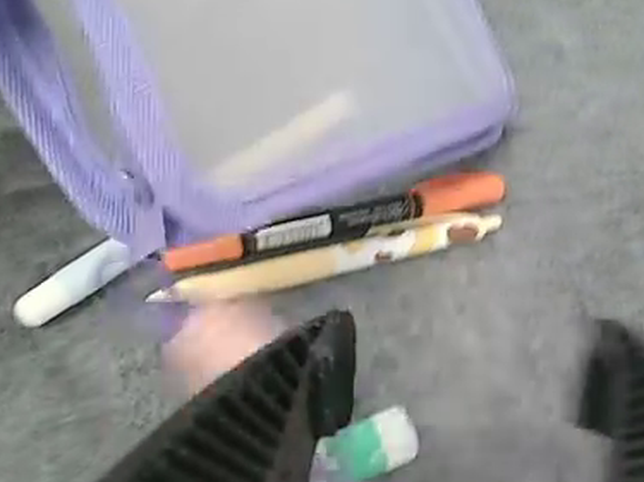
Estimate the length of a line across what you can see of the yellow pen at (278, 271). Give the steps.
Actual size ≈ 13.9 cm
Edges: (158, 301), (498, 217)
Size in the image = √((498 − 158)² + (301 − 217)²) = 350 px
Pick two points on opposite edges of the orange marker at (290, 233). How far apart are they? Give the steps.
Actual size ≈ 14.2 cm
Edges: (165, 264), (504, 181)
Size in the image = √((504 − 165)² + (264 − 181)²) = 349 px
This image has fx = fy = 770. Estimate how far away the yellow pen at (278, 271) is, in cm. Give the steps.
Depth = focal length × actual size ÷ size in the image = 770 × 13.9 ÷ 350 = 30.6 cm
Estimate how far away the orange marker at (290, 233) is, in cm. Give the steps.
Depth = focal length × actual size ÷ size in the image = 770 × 14.2 ÷ 349 = 31.3 cm
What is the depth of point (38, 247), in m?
0.263
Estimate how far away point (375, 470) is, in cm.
27.9
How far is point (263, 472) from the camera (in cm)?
9.4
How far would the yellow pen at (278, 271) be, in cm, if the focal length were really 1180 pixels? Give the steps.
Depth = focal length × actual size ÷ size in the image = 1180 × 13.9 ÷ 350 = 46.9 cm
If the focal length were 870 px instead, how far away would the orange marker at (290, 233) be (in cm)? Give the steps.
Depth = focal length × actual size ÷ size in the image = 870 × 14.2 ÷ 349 = 35.4 cm
